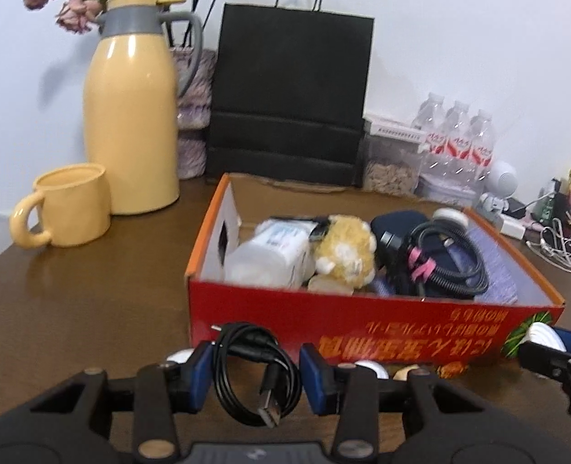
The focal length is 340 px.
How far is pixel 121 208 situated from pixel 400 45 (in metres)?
0.590

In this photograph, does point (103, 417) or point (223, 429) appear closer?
point (103, 417)

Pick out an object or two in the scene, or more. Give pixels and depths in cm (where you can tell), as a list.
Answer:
- coiled black USB cable (254, 372)
- yellow jug (131, 124): 38.7 cm
- white bottle (275, 256): 24.8 cm
- red cardboard box (370, 322): 21.4 cm
- plush toy (345, 251): 28.3 cm

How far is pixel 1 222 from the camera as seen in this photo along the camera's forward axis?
0.723 meters

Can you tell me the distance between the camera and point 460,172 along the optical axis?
2.077ft

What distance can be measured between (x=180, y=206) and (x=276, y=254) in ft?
0.896

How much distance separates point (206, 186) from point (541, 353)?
0.527 metres

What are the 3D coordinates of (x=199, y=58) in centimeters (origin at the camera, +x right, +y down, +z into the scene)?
(-10.9, -23.6, 40.2)

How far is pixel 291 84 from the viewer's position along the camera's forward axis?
0.523 meters

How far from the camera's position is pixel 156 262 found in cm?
33.4

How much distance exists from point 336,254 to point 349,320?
80 millimetres

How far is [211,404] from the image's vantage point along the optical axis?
0.634ft

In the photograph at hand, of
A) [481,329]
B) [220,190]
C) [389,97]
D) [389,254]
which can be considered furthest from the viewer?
[389,97]

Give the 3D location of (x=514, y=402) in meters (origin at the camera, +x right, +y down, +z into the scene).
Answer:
(0.199, 0.136, 0.211)

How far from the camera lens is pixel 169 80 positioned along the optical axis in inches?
15.80

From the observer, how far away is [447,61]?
584 millimetres

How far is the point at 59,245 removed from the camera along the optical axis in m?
0.338

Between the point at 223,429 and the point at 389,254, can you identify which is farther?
the point at 389,254
